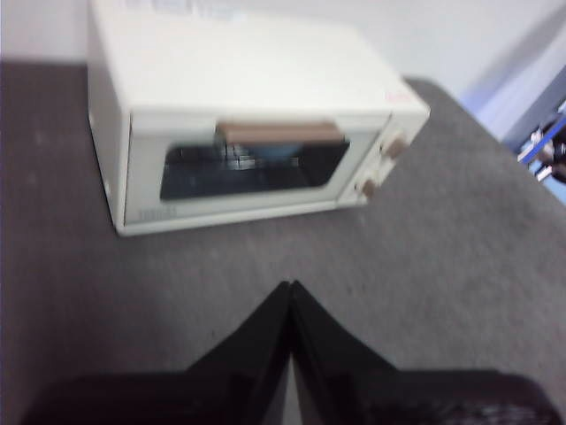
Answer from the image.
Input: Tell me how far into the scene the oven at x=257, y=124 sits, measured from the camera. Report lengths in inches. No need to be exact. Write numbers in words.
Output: Fifteen inches.
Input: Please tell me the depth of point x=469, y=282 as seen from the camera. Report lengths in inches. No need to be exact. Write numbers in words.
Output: Twenty-five inches.
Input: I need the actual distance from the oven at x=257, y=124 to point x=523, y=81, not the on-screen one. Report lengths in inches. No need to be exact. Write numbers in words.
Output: Fifty-three inches.
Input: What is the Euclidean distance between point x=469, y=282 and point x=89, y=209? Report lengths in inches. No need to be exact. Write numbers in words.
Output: Twenty-two inches.
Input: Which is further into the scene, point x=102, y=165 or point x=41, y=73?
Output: Point x=41, y=73.
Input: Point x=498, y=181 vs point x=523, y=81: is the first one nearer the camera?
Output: Yes.
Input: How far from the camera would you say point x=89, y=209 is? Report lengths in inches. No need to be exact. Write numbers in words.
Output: Nineteen inches.
